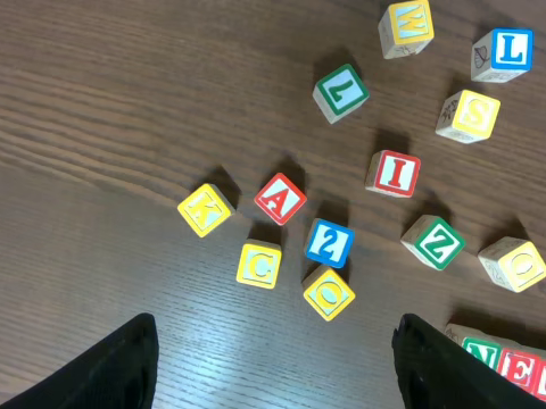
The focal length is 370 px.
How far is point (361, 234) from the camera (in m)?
0.306
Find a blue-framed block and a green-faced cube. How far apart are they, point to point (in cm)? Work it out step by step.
Blue-framed block: pixel (322, 256), depth ≈ 27.6 cm
Green-faced cube: pixel (340, 90), depth ≈ 27.4 cm
Gap across the image ≈ 12.4 cm
Depth gap = 27.6 - 27.4 = 0.2 cm
Straight-line distance = √(gap across the image² + depth gap²) = √(12.4² + 0.2²) = 12.4 cm
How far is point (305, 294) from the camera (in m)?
0.280
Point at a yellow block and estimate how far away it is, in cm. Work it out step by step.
Position in the image: (206, 209)
Edge pixels: (187, 223), (222, 195)
Size in the image = √((222 - 187)² + (223 - 195)²) = 45 px
True size ≈ 3.3 cm
Distance = focal length × true size / size in the image = 370 × 3.3 / 45 = 27.1 cm
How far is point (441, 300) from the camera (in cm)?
30.7
